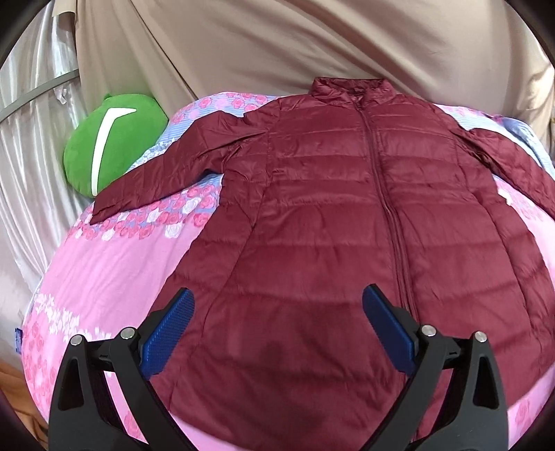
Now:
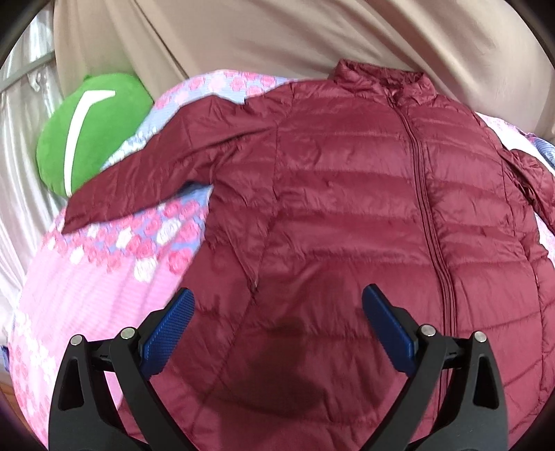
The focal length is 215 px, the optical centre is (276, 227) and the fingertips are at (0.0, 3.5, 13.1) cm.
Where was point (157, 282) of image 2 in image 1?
[183, 235]
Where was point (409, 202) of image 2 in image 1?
[363, 170]
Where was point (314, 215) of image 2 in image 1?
[293, 182]
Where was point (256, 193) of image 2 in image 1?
[255, 174]
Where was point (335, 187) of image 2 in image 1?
[308, 165]
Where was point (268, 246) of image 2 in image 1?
[263, 201]
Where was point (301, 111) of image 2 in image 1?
[286, 119]
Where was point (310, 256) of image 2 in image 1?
[290, 204]
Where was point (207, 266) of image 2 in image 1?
[222, 218]
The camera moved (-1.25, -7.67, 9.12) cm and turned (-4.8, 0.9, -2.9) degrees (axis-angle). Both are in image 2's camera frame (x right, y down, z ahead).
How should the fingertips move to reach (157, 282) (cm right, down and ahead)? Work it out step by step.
Match in image 1: (183, 235)
Lens distortion: too large to triangulate
Depth by eye ≈ 19.2 cm
Right of the camera ≈ -12.3 cm
Down from the camera ≈ 5.6 cm
From the fingertips = (right, down, depth) - fingertips = (-12.3, 5.6, 19.2) - (0.0, 3.5, 13.1) = (-12.3, 2.1, 6.1) cm
Between the fingers? no
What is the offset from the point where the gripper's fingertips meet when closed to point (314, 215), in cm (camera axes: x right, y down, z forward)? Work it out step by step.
Match in image 1: (293, 182)
Lens distortion: small
Corrected for the turn = (293, 182) rotated by (4.8, -0.9, 2.9) degrees = (293, 164)
Shift in y = 164 - 215 = -51 px
Pixels from centre = 164 - 227 = -63 px
Depth = (focal length · move down - pixels from centre · move ahead) / shift = (215 · (-7.67) - (-63) · 9.12) / (-51) = (-1649.05 - (-574.56)) / (-51) = -1074.49 / (-51) = 21.1 cm
Right of the camera = (x - centre x) · depth / focal length = (314 - 276) · 21.1 / 215 = 3.7 cm
Down from the camera = (y - centre y) · depth / focal length = (215 - 227) · 21.1 / 215 = -1.2 cm
From the fingertips = (right, down, depth) - fingertips = (3.7, -1.2, 21.1) - (0.0, 3.5, 13.1) = (3.7, -4.7, 8.0) cm
Between the fingers? no
